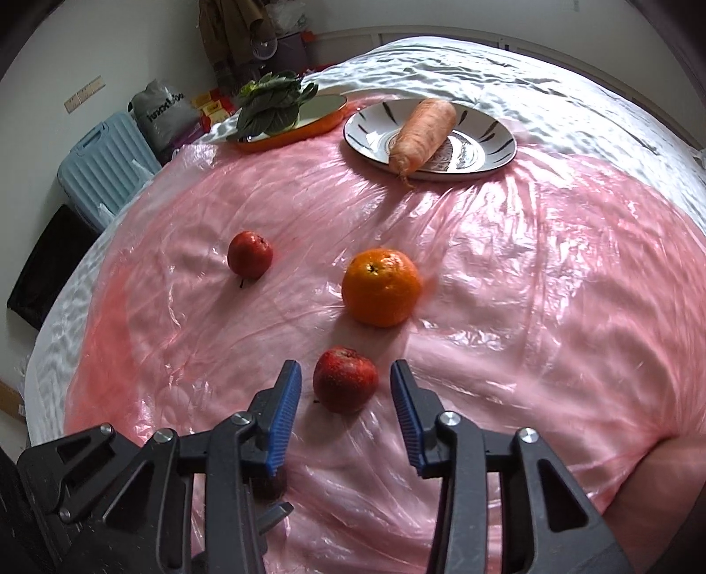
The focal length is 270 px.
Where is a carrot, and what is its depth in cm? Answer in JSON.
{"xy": [423, 132], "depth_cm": 19.7}
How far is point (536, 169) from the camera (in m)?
0.191
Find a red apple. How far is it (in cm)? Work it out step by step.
Position in the image: (345, 378)
Edges: (316, 364), (370, 399)
Apparent size = √((370 - 316)² + (399 - 364)²) = 64 px
True size ≈ 3.1 cm
Distance = focal length × true size / apparent size = 270 × 3.1 / 64 = 13.1 cm
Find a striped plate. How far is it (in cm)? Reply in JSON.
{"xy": [493, 146], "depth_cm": 23.9}
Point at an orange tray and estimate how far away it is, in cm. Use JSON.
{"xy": [308, 126], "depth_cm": 27.5}
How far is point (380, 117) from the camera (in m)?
0.293
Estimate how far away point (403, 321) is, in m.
0.149
